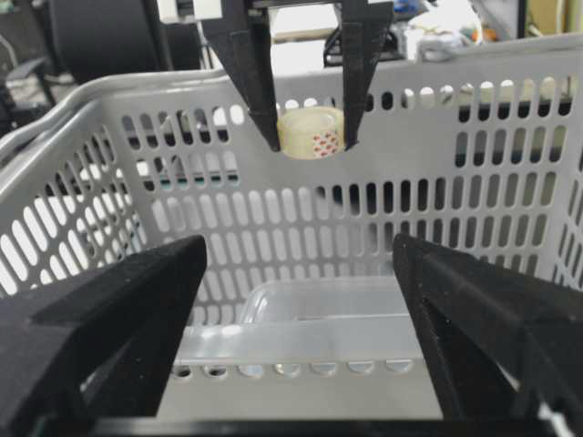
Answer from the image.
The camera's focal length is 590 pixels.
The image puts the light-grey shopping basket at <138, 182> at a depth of 47.7 cm.
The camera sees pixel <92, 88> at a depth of 43.9 cm.
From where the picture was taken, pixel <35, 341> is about 8.1 cm away.
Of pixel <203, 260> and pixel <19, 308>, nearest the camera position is pixel <19, 308>.
